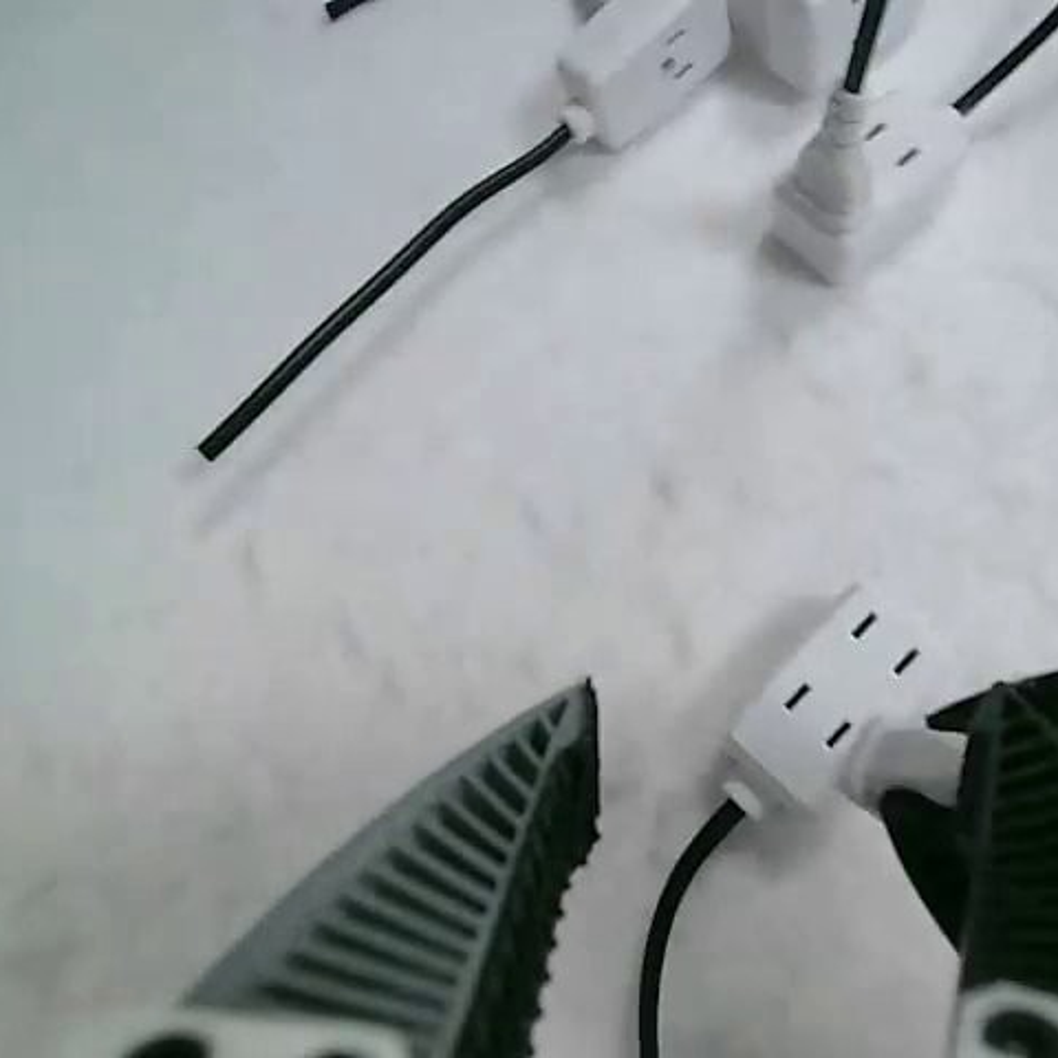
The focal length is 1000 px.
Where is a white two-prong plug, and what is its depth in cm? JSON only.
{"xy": [873, 170], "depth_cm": 23.1}
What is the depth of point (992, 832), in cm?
9.3
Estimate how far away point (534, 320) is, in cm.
24.2
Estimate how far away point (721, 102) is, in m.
0.25
